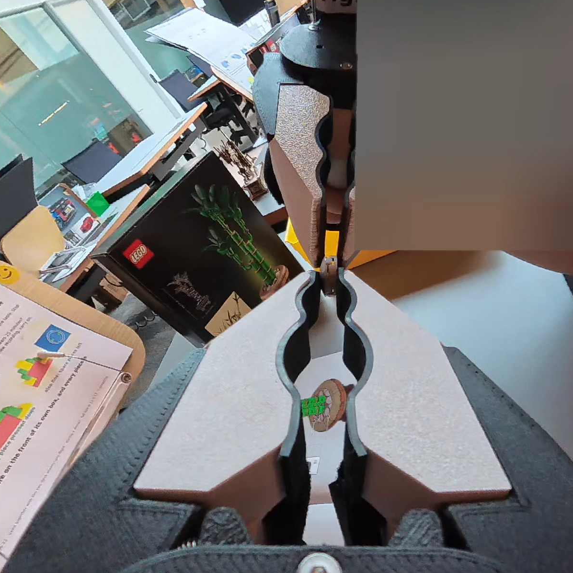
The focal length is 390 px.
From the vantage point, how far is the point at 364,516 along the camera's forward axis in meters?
0.323

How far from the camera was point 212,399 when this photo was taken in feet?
0.272

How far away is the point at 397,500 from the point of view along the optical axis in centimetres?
6.4

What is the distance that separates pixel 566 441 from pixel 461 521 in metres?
0.322

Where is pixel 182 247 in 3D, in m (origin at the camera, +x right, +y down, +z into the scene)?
(-0.121, -0.045, 0.492)

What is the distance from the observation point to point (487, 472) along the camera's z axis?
6.1cm

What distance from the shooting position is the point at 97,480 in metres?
0.069

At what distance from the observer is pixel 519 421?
6.9 centimetres

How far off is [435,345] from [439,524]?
0.146 ft

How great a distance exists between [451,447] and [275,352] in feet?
0.148

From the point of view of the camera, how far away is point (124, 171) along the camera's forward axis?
2.774 metres

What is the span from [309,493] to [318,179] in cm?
34.1

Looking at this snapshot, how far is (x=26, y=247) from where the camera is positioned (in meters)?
1.856

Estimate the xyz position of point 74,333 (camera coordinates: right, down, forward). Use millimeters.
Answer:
(-250, 59, 499)

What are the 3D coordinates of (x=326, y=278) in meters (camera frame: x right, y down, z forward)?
(0.016, -0.003, 0.141)

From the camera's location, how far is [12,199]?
1.737m
